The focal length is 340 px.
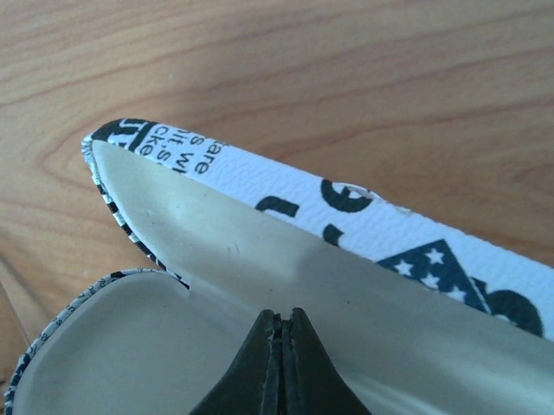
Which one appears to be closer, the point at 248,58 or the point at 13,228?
the point at 248,58

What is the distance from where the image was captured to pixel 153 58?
11.6 cm

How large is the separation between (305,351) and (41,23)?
0.152m

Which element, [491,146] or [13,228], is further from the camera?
[13,228]

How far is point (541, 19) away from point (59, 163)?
0.531ft

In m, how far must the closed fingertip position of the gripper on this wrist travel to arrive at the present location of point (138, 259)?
0.062

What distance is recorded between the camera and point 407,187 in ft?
0.310

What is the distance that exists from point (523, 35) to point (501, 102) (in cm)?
1.7

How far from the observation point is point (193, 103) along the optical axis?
113 mm

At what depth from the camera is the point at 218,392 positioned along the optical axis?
54mm

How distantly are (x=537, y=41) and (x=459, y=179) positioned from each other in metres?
0.038

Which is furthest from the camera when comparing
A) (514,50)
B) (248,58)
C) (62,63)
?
(62,63)

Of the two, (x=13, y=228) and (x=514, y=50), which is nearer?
(x=514, y=50)

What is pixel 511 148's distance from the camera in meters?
0.086

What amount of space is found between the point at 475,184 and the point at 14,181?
0.565ft

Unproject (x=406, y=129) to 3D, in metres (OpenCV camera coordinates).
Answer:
(0.036, -0.021, 0.093)

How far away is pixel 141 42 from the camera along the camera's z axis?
0.384ft

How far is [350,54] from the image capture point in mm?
96

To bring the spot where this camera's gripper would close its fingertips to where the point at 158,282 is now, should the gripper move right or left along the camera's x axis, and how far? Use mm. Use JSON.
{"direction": "left", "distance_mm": 39}

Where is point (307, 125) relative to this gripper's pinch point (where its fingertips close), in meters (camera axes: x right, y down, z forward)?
(0.008, -0.057, 0.006)

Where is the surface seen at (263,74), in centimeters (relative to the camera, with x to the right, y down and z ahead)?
(-0.4, -4.1, 10.5)

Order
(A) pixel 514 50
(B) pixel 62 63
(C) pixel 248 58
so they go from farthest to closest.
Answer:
(B) pixel 62 63 > (C) pixel 248 58 > (A) pixel 514 50

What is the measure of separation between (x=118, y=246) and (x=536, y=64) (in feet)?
0.463

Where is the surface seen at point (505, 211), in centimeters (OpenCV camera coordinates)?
(6.0, 0.1, 8.7)

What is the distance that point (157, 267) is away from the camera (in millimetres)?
121

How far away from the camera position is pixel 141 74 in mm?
118

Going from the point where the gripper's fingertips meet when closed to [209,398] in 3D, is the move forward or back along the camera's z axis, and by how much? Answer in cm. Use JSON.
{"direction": "back", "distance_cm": 4.2}
